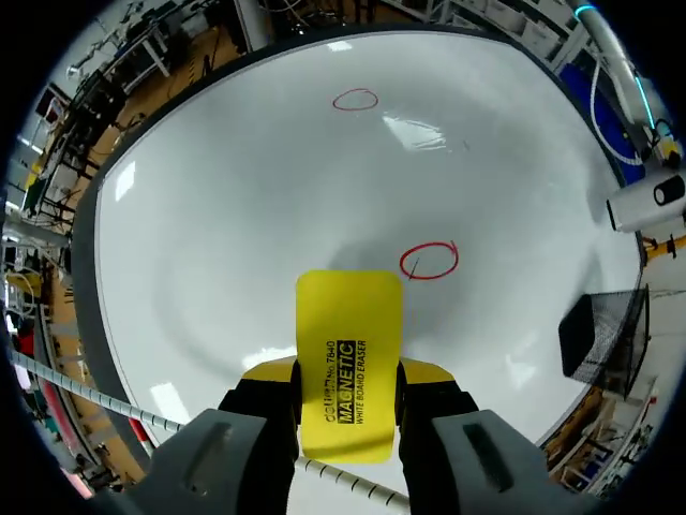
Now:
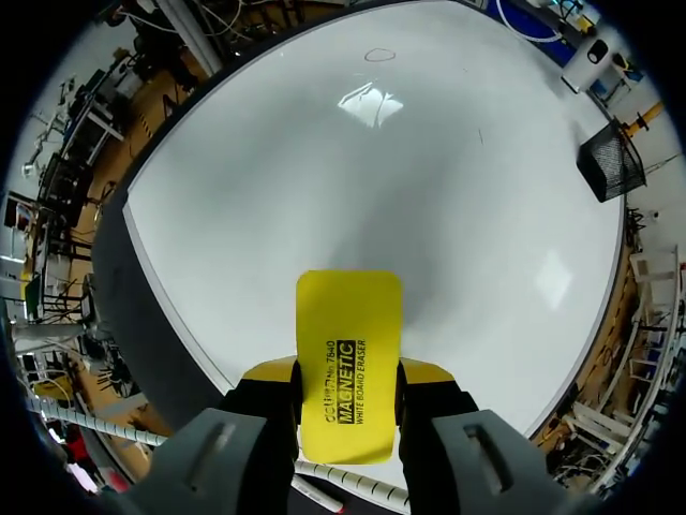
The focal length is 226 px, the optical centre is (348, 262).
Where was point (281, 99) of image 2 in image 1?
[217, 144]
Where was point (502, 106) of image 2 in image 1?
[489, 221]
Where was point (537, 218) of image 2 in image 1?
hidden
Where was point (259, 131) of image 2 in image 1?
[184, 181]
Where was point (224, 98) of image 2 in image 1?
[187, 117]
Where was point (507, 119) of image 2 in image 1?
[483, 245]
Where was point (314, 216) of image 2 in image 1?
[186, 301]
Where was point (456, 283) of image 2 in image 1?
hidden
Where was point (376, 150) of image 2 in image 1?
[257, 255]
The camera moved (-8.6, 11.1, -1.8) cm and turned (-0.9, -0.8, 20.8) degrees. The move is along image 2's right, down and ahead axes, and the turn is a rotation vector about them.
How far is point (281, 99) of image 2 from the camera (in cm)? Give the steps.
In image 1: (217, 144)
Lens distortion: too large to triangulate
Depth by eye: about 18.9 cm
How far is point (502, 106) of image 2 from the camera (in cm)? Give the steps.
In image 1: (489, 221)
Lens distortion: too large to triangulate
Depth by eye: about 17.4 cm
